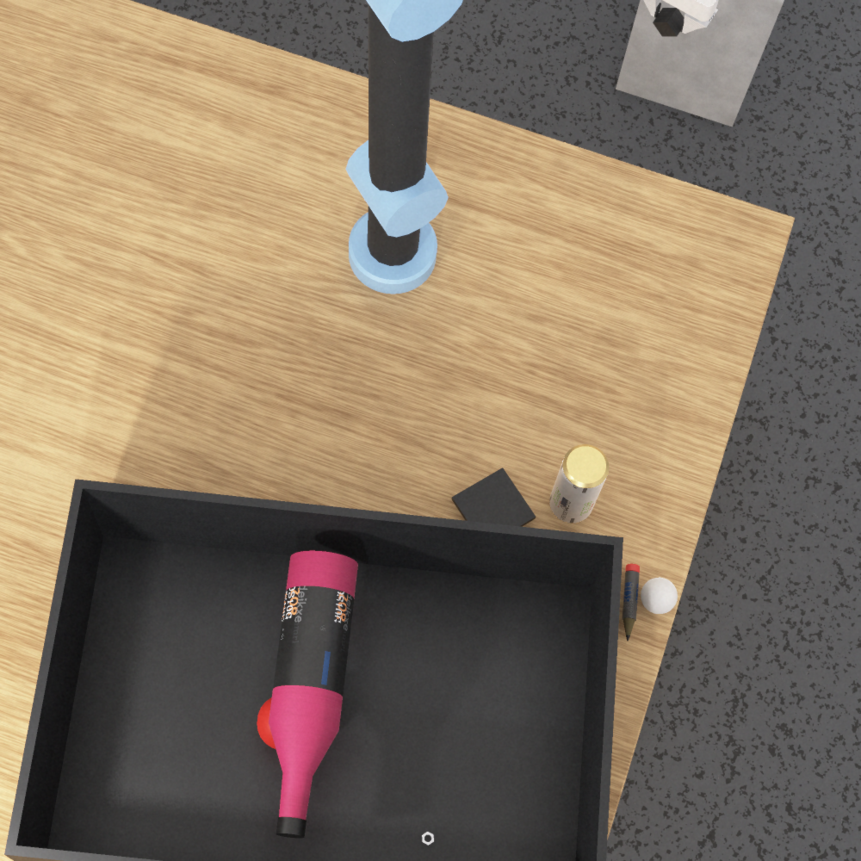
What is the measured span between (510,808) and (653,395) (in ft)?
1.78

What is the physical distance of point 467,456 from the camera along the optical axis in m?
1.98

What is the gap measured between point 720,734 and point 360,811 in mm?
900

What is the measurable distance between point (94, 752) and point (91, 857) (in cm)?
21.7

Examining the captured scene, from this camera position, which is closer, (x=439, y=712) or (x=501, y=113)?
(x=439, y=712)

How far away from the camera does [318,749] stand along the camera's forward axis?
1.72 meters

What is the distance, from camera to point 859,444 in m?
2.73

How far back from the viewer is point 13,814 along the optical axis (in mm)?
1631

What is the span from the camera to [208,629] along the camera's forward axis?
1.88 meters

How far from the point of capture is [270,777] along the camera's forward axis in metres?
1.82

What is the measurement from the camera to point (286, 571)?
191.2 centimetres

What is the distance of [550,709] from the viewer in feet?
6.13

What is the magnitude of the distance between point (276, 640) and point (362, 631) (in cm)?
9.9

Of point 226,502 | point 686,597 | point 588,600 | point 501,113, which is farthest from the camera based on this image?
point 501,113

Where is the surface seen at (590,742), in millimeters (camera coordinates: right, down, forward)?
(176, 344, 1790)

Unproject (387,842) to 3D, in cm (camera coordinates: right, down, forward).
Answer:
(-4.7, 45.7, 180.3)

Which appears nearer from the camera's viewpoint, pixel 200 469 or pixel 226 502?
pixel 226 502

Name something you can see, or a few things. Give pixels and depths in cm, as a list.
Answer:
- bottle (310, 674): 172.8 cm
- marker (630, 597): 190.8 cm
